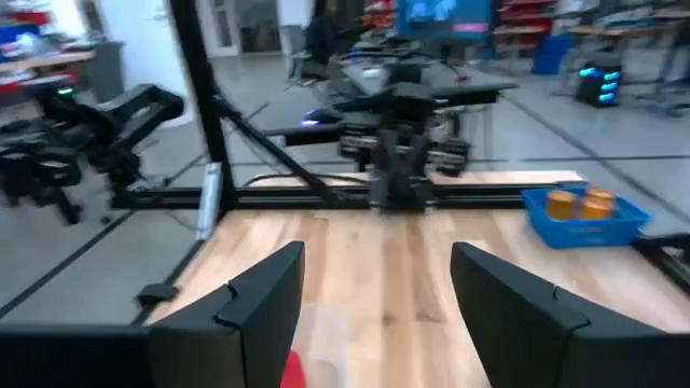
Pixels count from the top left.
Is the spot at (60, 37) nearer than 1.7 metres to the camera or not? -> No
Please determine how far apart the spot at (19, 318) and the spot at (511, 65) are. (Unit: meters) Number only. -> 6.42
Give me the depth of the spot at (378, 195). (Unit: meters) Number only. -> 0.71
